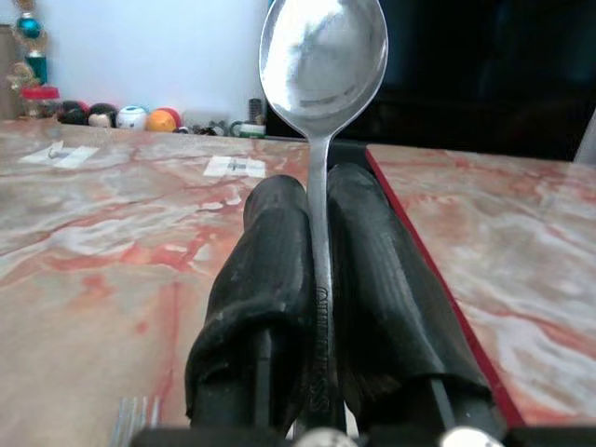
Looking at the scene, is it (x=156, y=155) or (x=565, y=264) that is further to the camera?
(x=156, y=155)

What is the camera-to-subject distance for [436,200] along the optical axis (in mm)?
537

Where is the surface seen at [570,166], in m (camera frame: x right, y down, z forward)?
(0.605, -0.123, 0.812)

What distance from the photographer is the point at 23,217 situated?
16.13 inches

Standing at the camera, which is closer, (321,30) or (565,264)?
(321,30)

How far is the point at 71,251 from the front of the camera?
0.357m

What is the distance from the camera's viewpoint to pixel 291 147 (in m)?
0.774

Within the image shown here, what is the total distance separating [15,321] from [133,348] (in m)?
0.094

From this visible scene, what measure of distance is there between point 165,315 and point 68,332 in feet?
0.217

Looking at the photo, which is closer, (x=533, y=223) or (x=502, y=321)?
(x=502, y=321)

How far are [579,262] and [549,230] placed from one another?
0.080 m

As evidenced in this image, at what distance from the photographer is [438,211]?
0.502 m

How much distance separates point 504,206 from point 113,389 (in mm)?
537

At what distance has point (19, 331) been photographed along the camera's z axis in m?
0.262

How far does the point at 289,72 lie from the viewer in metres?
0.119

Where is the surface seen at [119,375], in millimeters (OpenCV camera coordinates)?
(-113, 98, 237)

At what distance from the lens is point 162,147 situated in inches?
27.24

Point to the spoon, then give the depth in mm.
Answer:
[323, 56], 118 mm
